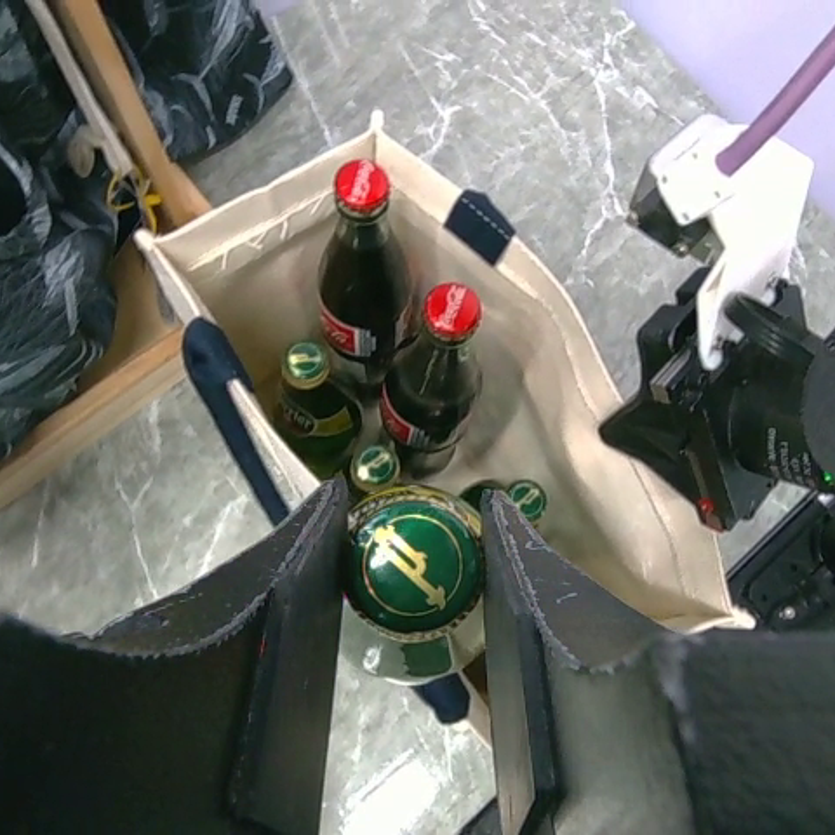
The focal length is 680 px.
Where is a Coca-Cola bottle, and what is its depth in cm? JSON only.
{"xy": [432, 387], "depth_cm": 38.0}
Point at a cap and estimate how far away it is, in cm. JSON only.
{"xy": [454, 308], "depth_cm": 31.9}
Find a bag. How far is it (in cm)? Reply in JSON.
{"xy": [237, 268], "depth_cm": 39.4}
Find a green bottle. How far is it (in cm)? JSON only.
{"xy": [319, 421], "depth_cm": 46.2}
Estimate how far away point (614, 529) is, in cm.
39.5
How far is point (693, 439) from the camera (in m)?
0.266
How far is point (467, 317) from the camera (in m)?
0.318
